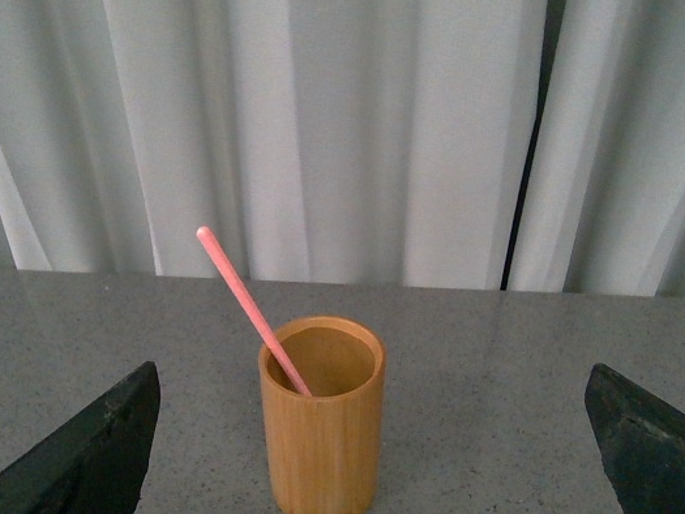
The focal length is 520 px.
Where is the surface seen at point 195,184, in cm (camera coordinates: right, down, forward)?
(-16.9, -8.3, 59.0)

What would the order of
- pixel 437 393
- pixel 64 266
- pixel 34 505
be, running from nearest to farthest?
pixel 34 505 → pixel 437 393 → pixel 64 266

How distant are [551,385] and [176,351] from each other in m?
0.367

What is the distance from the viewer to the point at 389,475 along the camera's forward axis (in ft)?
1.316

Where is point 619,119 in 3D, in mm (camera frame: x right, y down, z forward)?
(284, -141, 544)

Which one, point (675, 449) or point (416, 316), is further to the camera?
point (416, 316)

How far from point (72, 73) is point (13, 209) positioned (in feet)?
0.594

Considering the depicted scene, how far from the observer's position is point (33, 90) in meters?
0.538

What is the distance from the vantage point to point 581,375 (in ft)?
1.658

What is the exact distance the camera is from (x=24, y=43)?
51.4 cm

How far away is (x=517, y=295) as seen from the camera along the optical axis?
0.622m

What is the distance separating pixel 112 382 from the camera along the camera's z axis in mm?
482

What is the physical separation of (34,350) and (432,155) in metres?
0.462

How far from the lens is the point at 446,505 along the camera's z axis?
37.9 centimetres

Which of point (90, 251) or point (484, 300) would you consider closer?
point (484, 300)

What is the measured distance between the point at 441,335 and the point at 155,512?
1.052ft

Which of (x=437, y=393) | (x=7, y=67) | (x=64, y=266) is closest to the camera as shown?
(x=437, y=393)

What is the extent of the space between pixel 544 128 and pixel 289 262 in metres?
0.317

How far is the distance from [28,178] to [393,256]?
1.451 feet

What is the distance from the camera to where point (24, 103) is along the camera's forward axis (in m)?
0.542

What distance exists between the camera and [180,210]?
0.601m

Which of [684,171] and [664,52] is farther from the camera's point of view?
[684,171]

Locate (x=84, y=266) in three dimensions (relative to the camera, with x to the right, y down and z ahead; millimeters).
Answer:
(-339, 13, 666)
